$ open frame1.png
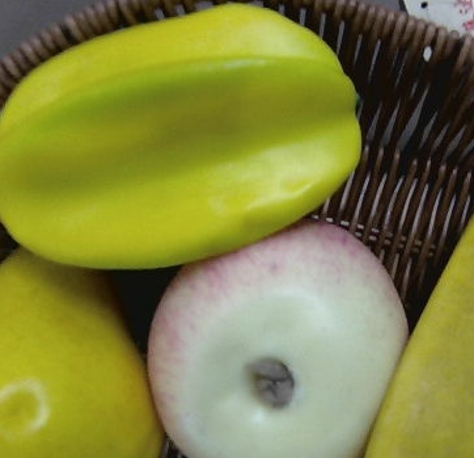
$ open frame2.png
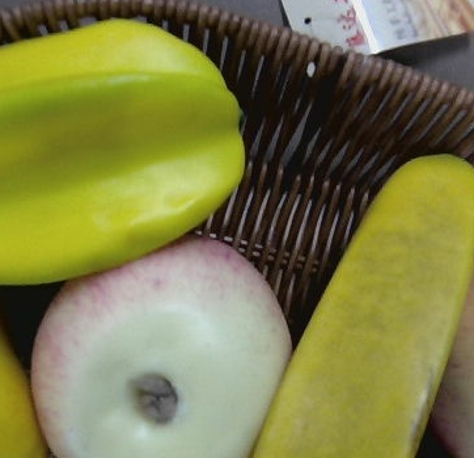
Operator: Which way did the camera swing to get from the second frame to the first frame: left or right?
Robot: left
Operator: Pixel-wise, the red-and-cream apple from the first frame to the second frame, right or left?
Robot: left
